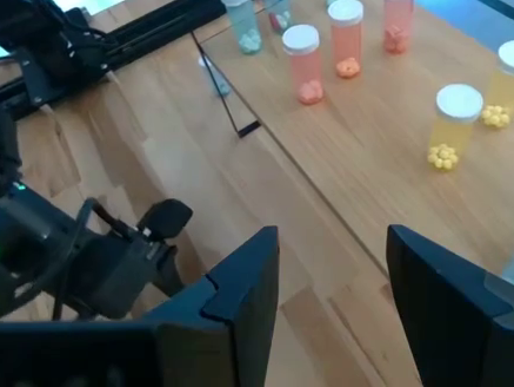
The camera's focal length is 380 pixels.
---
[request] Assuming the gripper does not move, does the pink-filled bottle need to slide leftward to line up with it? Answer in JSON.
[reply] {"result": false}
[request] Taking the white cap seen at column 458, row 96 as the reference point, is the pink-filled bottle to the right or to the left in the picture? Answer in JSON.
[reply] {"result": "left"}
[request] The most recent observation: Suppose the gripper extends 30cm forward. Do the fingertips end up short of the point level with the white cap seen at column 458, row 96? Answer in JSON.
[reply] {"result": false}
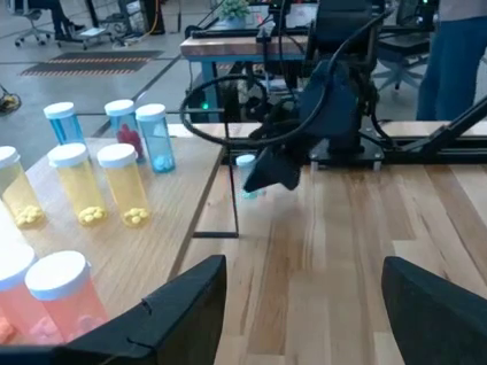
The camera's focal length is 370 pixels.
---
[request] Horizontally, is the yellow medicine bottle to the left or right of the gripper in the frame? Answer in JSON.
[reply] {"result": "left"}
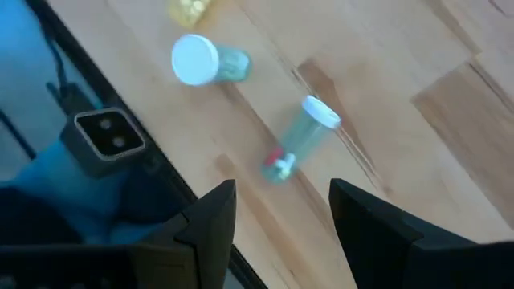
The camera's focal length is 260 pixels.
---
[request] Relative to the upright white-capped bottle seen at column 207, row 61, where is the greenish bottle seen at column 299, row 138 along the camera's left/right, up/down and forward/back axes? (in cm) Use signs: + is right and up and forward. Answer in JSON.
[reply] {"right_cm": 5.5, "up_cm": -4.0, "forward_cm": 4.4}
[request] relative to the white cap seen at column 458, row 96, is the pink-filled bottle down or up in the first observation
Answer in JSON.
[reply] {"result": "up"}
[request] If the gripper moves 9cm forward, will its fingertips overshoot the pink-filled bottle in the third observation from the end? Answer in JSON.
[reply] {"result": false}
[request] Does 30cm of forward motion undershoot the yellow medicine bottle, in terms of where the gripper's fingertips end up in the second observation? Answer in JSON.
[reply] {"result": false}
